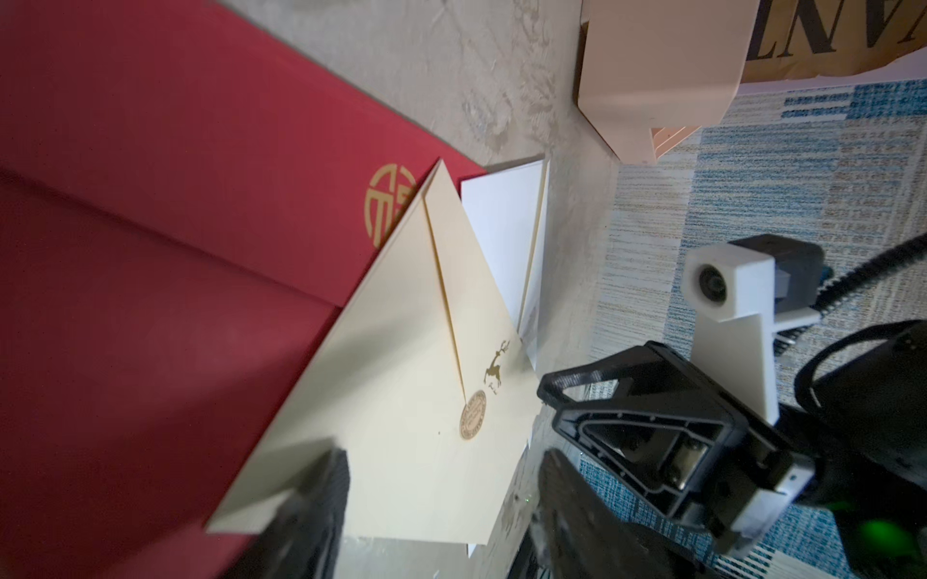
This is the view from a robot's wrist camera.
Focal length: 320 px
Would pushing the red envelope toward the gripper mean moving it leftward in the camera's view?

no

Viewed in portrait after an anticlockwise quarter-turn, does the red envelope lie toward the top or bottom?

bottom

